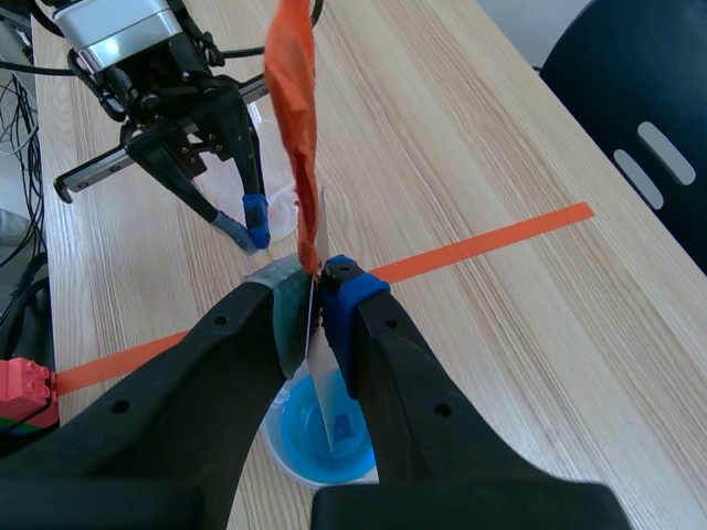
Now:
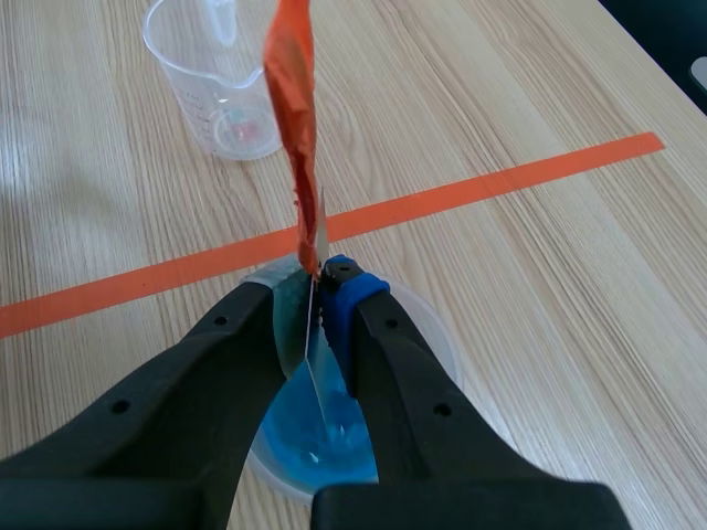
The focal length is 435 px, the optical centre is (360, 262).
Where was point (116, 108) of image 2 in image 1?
[170, 202]
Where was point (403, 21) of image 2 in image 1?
[387, 116]
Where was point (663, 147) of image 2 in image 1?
[593, 214]
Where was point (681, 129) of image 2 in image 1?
[609, 199]
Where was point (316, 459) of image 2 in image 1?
[319, 462]
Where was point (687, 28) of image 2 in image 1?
[633, 96]
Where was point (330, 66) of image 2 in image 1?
[330, 159]
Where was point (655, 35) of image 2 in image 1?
[609, 100]
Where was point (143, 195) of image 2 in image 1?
[193, 271]
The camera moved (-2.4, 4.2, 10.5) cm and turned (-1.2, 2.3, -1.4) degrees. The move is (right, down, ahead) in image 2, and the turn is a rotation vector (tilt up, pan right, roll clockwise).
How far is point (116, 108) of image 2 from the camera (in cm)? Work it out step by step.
Same point in image 1: (170, 202)
Lens distortion: small
Without the rotation = (170, 202) rotated by (1.2, -2.3, 1.4) degrees = (150, 187)
Parallax in y = 187 - 108 = 79 px
Pixels from centre = 187 - 262 = -75 px
Depth = (focal length * move down - pixels from centre * move ahead) / parallax = (435 * 4.2 - (-75) * 10.5) / 79 = (1827 - (-787.5)) / 79 = 2614.5 / 79 = 33.1 cm
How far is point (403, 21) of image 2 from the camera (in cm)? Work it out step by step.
Same point in image 1: (387, 116)
Lens distortion: small
Without the rotation = (387, 116) rotated by (1.2, -2.3, 1.4) degrees = (373, 107)
Parallax in y = 107 - 21 = 86 px
Pixels from centre = 107 - 262 = -155 px
Depth = (focal length * move down - pixels from centre * move ahead) / parallax = (435 * 4.2 - (-155) * 10.5) / 86 = (1827 - (-1627.5)) / 86 = 3454.5 / 86 = 40.2 cm
